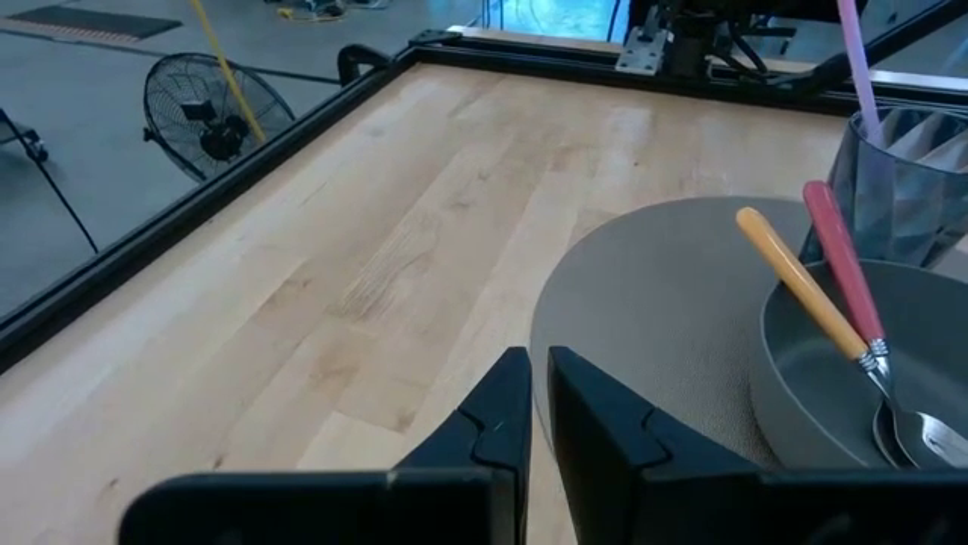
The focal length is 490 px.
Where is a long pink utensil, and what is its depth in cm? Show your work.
Location: (819, 196)
Edges: (812, 182), (884, 357)
Size in the image = sqrt((884 - 812)^2 + (357 - 182)^2) = 189 px
Real size ≈ 10.4 cm
Distance from the camera = focal length * real size / size in the image = 490 * 10.4 / 189 = 27.0 cm
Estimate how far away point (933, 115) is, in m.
0.30
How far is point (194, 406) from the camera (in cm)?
28.7
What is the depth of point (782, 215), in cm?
41.8
